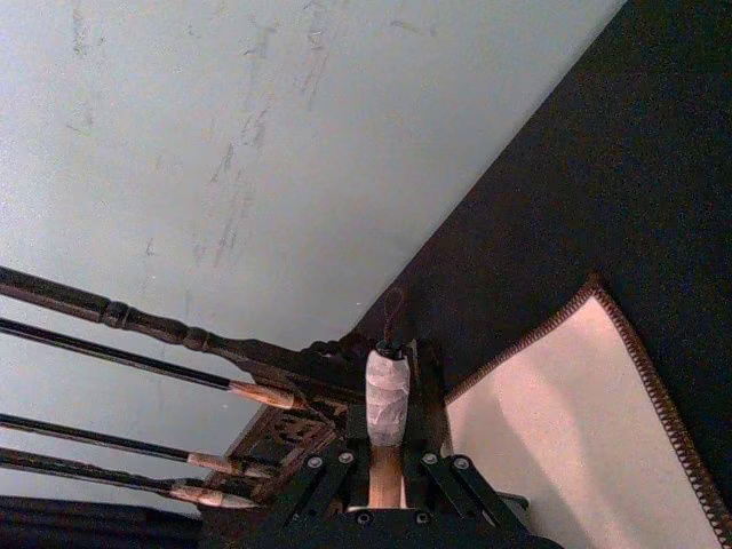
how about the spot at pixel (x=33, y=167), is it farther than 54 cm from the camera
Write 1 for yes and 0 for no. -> 0
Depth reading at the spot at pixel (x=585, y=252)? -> approx. 23.2 cm
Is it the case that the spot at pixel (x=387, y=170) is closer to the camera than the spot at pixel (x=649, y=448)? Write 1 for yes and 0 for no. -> 0
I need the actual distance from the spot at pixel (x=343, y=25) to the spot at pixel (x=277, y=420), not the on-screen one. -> approx. 25.8 cm
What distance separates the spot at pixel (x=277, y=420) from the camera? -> approx. 30.3 cm
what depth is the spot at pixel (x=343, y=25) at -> approx. 27.6 cm
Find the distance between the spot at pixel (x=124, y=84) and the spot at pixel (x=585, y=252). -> approx. 30.7 cm
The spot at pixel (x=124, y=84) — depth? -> approx. 30.1 cm
